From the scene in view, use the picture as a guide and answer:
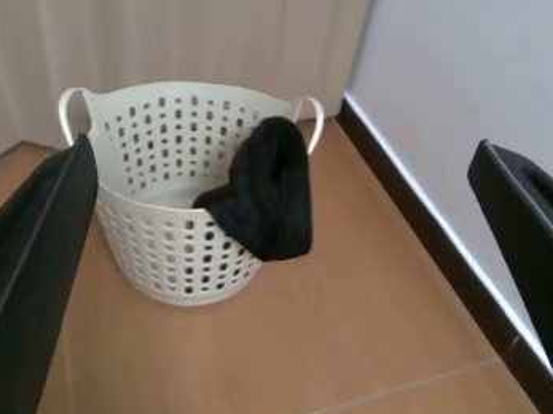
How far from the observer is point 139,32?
1.15 m

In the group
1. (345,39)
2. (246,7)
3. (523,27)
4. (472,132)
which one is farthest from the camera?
(345,39)

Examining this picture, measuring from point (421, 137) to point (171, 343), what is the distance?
2.373 feet

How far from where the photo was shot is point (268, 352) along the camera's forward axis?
1.03 meters

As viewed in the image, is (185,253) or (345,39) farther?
(345,39)

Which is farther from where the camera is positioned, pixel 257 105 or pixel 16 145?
pixel 16 145

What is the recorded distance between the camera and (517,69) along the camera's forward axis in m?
0.93

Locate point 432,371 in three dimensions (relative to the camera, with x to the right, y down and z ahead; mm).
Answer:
(307, 323, 1047)

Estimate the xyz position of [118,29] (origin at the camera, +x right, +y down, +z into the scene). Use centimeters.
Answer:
(-35.3, -39.9, 112.7)

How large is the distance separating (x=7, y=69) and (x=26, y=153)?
9.53 inches

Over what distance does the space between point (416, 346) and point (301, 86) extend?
2.422 ft

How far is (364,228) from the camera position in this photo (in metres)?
1.29

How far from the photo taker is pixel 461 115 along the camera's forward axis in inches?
42.60

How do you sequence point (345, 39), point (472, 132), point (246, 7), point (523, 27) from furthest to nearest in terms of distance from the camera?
point (345, 39) > point (246, 7) > point (472, 132) > point (523, 27)

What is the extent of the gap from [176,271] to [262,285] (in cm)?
24.3

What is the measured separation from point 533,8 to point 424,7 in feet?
0.97

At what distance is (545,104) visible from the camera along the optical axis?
2.915 feet

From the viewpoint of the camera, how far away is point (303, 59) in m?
1.37

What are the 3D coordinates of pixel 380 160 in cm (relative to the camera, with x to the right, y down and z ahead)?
(27.6, -12.6, 138.9)

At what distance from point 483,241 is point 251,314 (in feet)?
1.63

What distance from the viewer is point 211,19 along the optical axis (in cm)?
119.6

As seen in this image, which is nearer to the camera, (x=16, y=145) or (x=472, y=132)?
(x=472, y=132)

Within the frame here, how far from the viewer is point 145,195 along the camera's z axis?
1.20m
